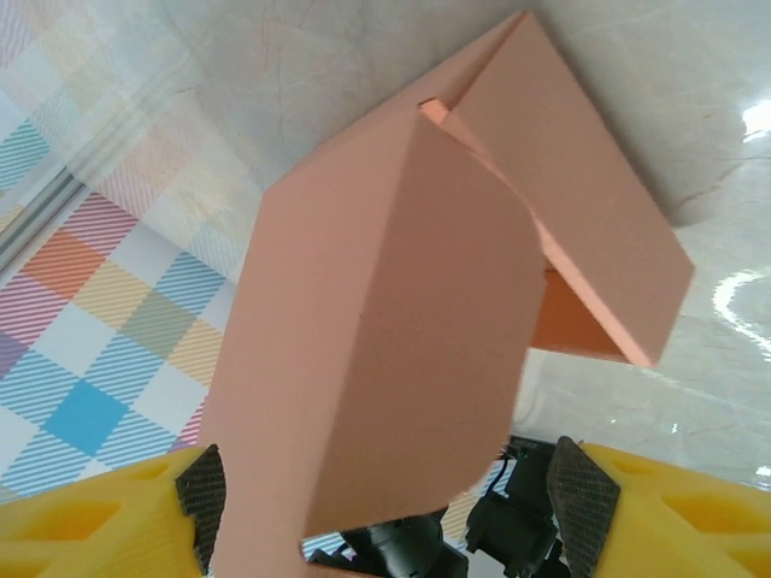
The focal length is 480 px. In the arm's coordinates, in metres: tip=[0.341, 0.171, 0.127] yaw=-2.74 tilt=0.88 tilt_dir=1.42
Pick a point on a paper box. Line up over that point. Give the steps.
Paper box: at (398, 325)
Going straight down, the gripper lands at: (559, 170)
Error right in the picture: about -0.015 m
Error up in the picture: about -0.008 m
Picture right, in the arm's axes = (cos(yaw), sin(yaw)) = (cos(-2.74), sin(-2.74)) = (-0.920, -0.391)
Picture up, in the arm's axes = (-sin(yaw), cos(yaw)) = (0.391, -0.920)
Move = error right * picture right + error up * picture up = -0.015 * (-0.920, -0.391) + (-0.008) * (0.391, -0.920) = (0.011, 0.013) m
Goal = tip + move = (0.341, 0.171) + (0.011, 0.013) = (0.352, 0.184) m
Distance to move = sqrt(0.011^2 + 0.013^2) = 0.017 m
Already lined up (within 0.02 m)? 0.017 < 0.02, so yes
